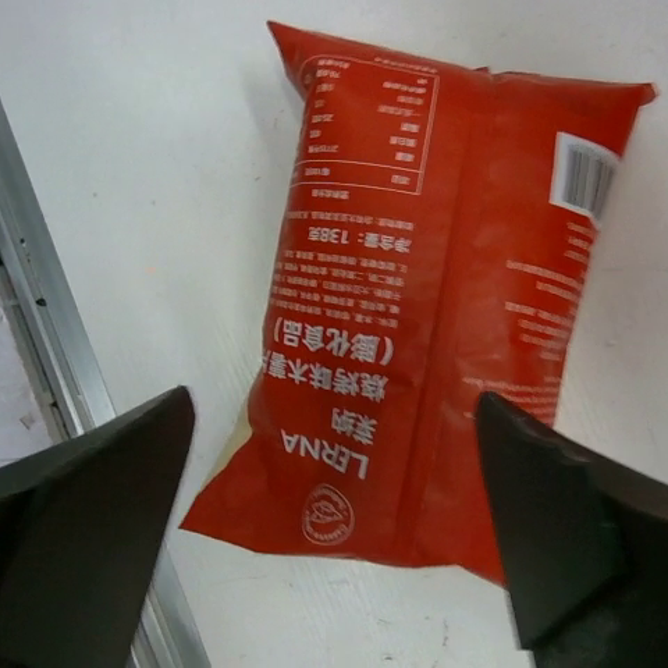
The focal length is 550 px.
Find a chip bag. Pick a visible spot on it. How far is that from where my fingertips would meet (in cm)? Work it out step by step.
Where the fingertips would meet: pixel (333, 402), depth ≈ 14.9 cm
Chip bag: pixel (450, 184), depth ≈ 22.0 cm
Ahead = object depth - fingertip depth = 22.0 - 14.9 = 7.1 cm
Right of the fingertips ≈ 4.4 cm
Down from the fingertips ≈ -8.0 cm
Distance = √(ahead² + right² + down²) = √(7.1² + 4.4² + (-8.0)²) = 11.6 cm
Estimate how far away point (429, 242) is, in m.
0.218
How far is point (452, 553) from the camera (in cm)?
22.6
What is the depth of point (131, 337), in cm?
32.8
